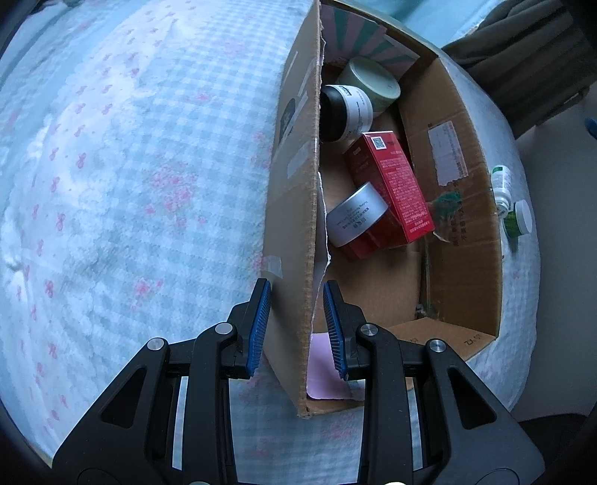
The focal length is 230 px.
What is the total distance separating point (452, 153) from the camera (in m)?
0.183

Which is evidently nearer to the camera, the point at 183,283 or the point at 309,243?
the point at 309,243

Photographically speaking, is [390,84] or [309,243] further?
[390,84]

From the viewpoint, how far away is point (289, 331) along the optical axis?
98mm

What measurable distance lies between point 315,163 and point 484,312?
0.189 meters

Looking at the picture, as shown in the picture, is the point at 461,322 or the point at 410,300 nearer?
the point at 461,322

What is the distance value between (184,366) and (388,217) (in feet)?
0.522

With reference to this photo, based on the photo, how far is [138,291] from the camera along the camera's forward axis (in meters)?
0.134

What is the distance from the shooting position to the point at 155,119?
0.532 feet

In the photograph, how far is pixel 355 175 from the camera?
19.3 centimetres

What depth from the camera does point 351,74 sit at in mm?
188

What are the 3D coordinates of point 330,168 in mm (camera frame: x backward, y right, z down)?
(-196, 29, -59)

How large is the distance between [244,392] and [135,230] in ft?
0.494

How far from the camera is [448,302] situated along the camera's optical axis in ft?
0.589

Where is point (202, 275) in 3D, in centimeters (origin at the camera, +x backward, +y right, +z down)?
(-15.3, -6.9, 3.0)

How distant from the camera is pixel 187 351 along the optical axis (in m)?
0.068

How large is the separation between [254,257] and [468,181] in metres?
0.205

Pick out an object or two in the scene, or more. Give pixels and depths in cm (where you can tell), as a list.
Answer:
- blue checked cover [131,168]: 14.8 cm
- green jar [519,220]
- white bottle [502,185]
- black-and-white jar [345,112]
- silver-lidded red jar [355,216]: 15.0 cm
- pink sheet [328,377]
